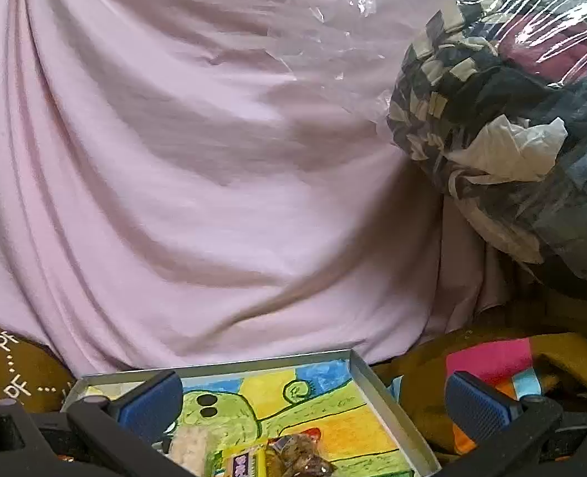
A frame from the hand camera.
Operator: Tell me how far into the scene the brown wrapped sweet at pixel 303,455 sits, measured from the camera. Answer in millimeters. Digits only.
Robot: 308
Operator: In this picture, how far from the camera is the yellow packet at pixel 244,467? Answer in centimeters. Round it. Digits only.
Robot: 31
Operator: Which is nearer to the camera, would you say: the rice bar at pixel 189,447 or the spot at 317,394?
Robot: rice bar at pixel 189,447
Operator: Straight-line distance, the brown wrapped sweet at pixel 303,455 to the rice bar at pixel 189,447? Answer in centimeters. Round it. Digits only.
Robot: 10
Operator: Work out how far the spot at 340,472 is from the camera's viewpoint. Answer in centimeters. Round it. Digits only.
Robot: 32
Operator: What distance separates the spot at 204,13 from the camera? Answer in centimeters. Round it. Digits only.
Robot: 54
